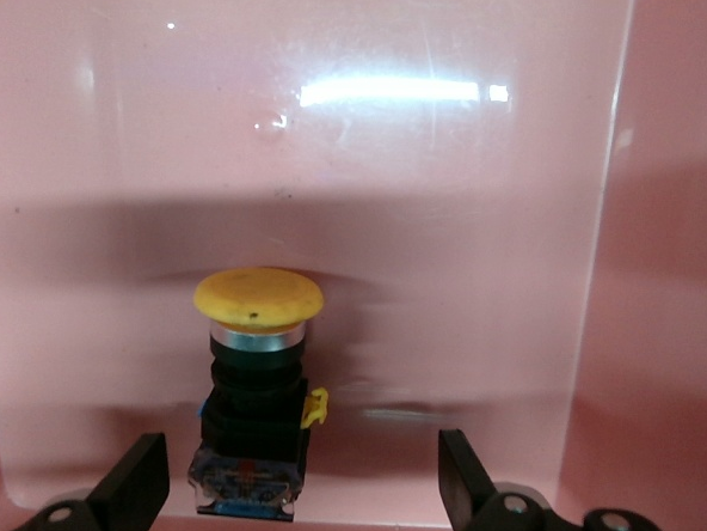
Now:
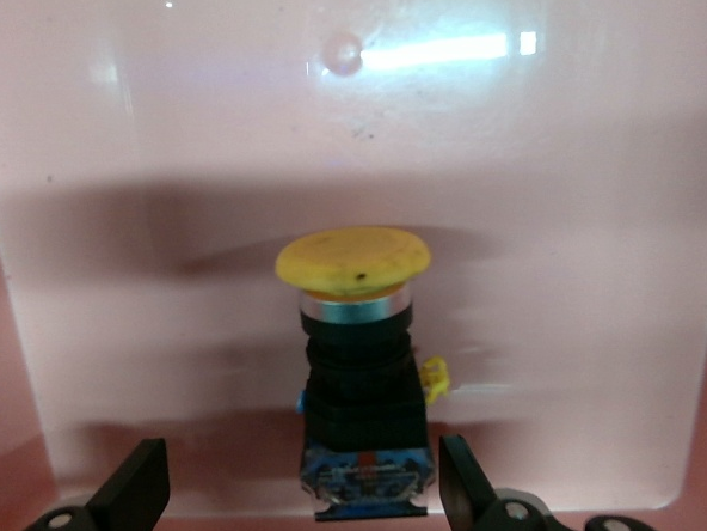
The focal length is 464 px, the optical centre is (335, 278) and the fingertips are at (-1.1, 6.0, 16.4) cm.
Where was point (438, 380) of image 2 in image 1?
[317, 409]
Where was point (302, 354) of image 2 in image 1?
[208, 369]
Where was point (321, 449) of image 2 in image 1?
[210, 450]
